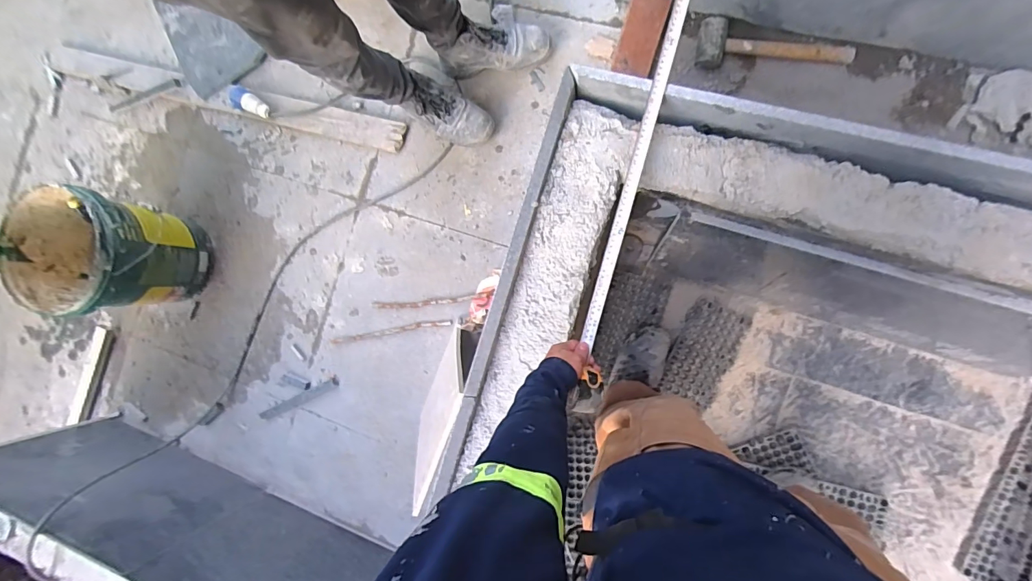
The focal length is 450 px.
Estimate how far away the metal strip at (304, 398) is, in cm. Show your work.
Opposite edges: (261, 418), (338, 380)
True size across the view ≈ 24.0 cm
Size in pixels = √((338 - 261)² + (418 - 380)²) = 86 px
Distance = focal length · true size / size in pixels = 450 · 24.0 / 86 = 125.6 cm
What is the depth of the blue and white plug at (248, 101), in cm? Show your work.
Opposite edges: (226, 90), (270, 113)
True size across the view ≈ 13.3 cm
Size in pixels = √((270 - 226)² + (113 - 90)²) = 50 px
Distance = focal length · true size / size in pixels = 450 · 13.3 / 50 = 119.7 cm
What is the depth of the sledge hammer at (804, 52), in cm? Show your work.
Opposite edges: (696, 46), (854, 47)
True size across the view ≈ 35.7 cm
Size in pixels = √((854 - 696)² + (47 - 46)²) = 158 px
Distance = focal length · true size / size in pixels = 450 · 35.7 / 158 = 101.7 cm
